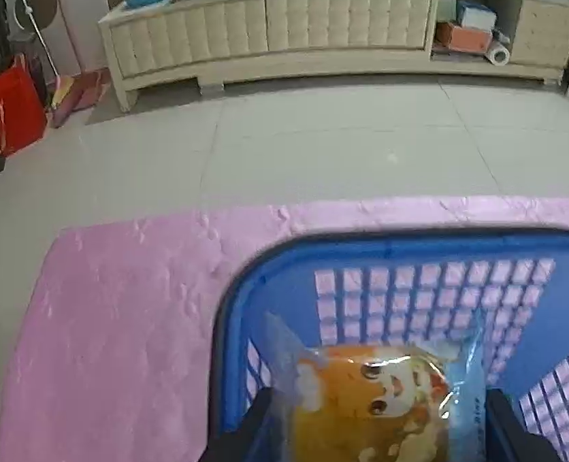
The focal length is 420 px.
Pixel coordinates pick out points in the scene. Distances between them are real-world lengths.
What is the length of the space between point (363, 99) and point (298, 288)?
126.0cm

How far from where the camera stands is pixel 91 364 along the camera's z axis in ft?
0.926

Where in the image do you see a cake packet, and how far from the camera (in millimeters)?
[378, 434], 87 millimeters

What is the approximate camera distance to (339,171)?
42.38 inches

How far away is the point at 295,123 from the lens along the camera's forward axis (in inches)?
49.17

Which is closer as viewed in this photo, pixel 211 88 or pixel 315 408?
pixel 315 408

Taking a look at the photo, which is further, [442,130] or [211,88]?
[211,88]

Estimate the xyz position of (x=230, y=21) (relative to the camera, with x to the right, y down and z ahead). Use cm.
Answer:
(-20.7, -68.5, 124.6)

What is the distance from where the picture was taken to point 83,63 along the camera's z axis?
1.618m

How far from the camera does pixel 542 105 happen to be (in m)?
1.272

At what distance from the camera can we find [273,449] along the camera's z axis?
0.308 feet

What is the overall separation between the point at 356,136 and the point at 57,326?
101.4cm

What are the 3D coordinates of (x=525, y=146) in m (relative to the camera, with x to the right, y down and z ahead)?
(0.716, -0.281, 1.106)

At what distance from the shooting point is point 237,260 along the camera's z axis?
33.2cm

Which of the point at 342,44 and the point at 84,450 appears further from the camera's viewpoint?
the point at 342,44

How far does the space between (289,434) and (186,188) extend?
1058mm

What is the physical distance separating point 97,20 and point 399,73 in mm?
1273

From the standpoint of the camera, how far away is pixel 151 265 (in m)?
0.340
